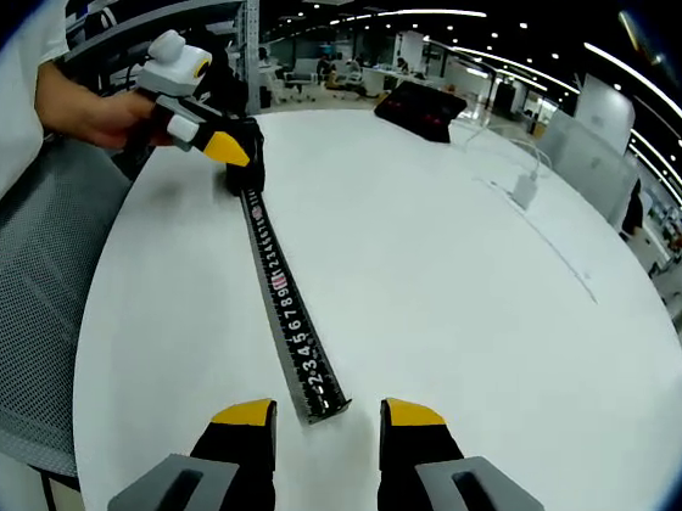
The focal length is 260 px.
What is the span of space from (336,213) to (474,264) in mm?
149

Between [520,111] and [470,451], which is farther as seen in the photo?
[520,111]

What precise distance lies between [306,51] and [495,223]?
17.980 ft

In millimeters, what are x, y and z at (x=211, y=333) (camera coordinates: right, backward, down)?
(-88, -154, 53)

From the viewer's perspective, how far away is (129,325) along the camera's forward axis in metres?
0.146

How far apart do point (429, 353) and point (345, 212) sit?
0.555ft

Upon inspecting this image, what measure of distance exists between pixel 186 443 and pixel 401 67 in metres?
5.858

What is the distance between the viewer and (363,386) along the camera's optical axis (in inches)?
5.53

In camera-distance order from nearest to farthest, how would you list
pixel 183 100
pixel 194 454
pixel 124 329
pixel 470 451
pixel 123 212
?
pixel 194 454 < pixel 470 451 < pixel 124 329 < pixel 183 100 < pixel 123 212

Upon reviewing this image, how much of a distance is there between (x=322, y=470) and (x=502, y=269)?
0.760 feet

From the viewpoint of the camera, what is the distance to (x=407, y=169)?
0.370 metres

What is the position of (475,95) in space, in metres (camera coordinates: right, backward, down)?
(2.800, -4.052, -3.348)

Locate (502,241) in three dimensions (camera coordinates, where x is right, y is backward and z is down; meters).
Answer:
(0.185, -0.254, -0.019)

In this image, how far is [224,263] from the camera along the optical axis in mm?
206

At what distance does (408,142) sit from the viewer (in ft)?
1.546

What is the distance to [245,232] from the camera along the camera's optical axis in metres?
0.242

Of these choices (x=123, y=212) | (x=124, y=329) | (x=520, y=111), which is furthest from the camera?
(x=520, y=111)

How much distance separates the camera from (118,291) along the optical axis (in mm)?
167

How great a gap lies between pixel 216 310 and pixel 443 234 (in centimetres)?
22.3

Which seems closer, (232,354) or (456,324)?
(232,354)

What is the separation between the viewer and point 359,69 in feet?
13.442

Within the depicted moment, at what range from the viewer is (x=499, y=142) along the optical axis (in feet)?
2.067

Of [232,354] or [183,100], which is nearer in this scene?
[232,354]
